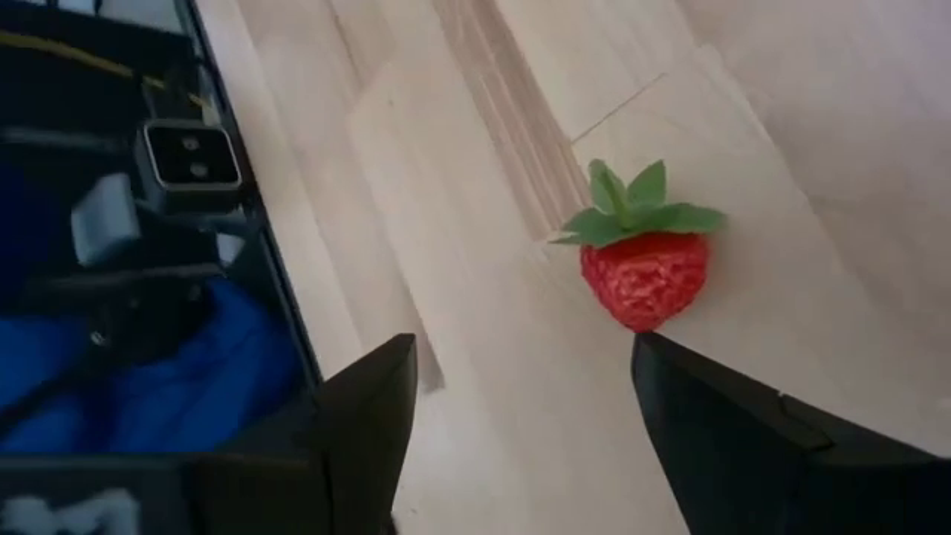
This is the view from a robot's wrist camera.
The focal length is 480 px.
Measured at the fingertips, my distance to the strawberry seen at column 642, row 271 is 33 mm.
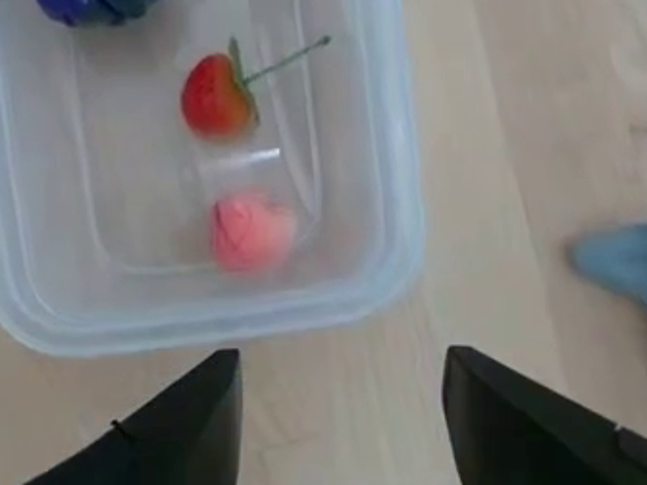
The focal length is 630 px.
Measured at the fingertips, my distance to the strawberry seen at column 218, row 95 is 124 mm.
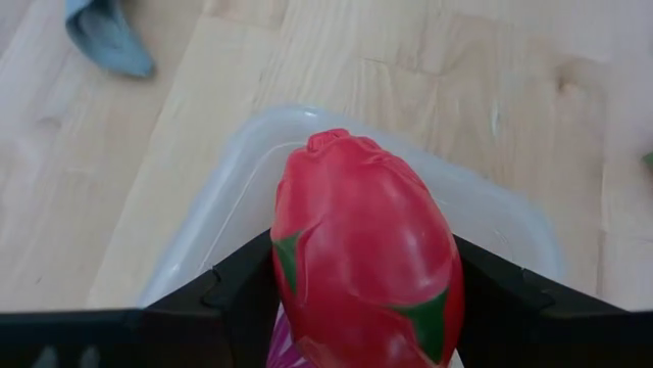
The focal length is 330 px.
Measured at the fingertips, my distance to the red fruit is 40 mm.
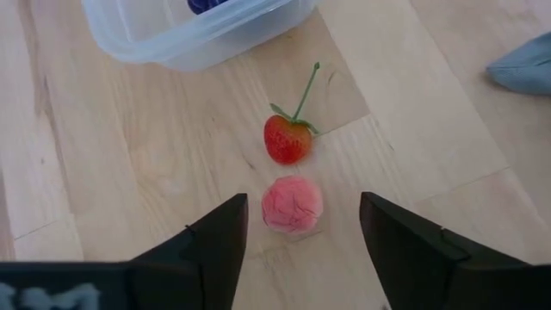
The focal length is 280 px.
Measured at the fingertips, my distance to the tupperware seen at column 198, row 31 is 84 mm.
